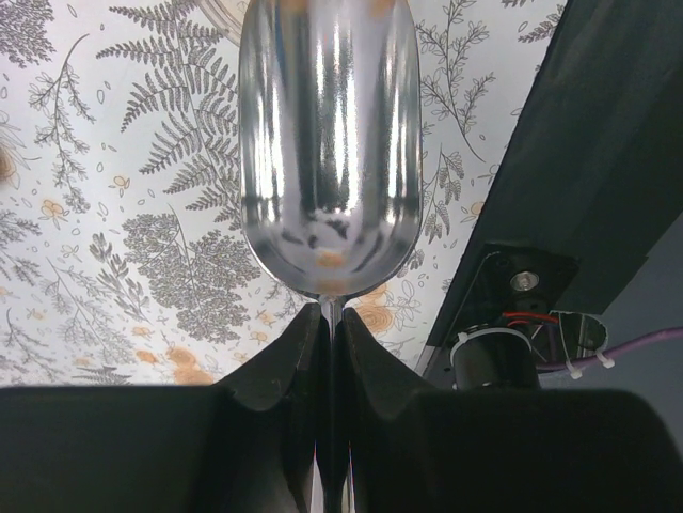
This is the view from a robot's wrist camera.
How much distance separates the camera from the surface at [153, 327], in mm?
Close to 395 mm.
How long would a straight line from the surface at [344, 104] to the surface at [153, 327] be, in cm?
It comes to 34 cm.
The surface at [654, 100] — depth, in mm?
Close to 218 mm.
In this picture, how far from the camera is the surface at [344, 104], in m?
About 0.12 m from the camera.
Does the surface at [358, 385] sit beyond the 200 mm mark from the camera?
No.
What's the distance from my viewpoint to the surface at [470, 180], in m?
Approximately 0.26 m.
